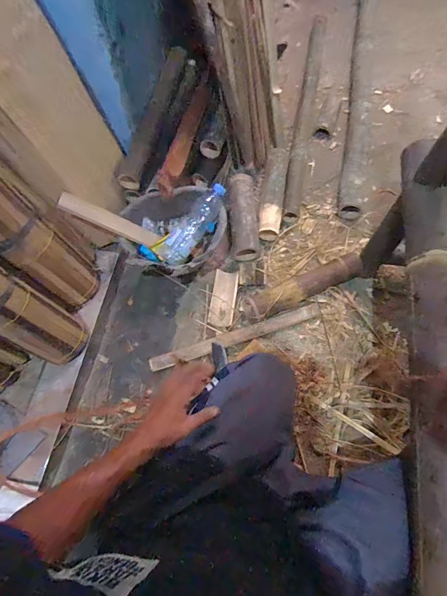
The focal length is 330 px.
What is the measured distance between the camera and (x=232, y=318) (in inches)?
36.89

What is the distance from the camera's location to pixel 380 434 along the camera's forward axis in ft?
2.541

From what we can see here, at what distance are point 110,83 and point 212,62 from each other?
0.281m

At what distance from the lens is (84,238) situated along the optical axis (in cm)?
91.1

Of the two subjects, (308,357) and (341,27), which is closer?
(308,357)

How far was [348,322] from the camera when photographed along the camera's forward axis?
898 mm

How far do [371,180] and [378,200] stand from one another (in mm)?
102

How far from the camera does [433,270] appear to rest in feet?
1.842

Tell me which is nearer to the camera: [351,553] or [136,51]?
[351,553]

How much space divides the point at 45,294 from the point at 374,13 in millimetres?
1987

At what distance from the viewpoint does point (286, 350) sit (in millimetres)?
887

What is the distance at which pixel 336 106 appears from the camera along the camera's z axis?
1265 millimetres

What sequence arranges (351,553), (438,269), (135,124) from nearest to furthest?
1. (351,553)
2. (438,269)
3. (135,124)

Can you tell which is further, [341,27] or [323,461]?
[341,27]

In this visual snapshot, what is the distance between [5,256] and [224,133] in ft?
2.419

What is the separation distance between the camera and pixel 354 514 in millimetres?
497

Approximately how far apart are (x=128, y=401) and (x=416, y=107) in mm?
1468

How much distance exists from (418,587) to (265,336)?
565 millimetres

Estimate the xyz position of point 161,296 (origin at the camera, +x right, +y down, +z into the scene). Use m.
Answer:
(-0.186, -0.004, 0.987)

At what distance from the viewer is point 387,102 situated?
4.105 ft

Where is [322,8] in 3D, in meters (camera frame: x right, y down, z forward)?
(0.455, -1.335, 1.515)

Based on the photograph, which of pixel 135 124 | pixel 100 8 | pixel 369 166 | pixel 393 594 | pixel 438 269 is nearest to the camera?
pixel 393 594

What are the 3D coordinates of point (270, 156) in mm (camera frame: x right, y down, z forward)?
(159, -475, 1105)
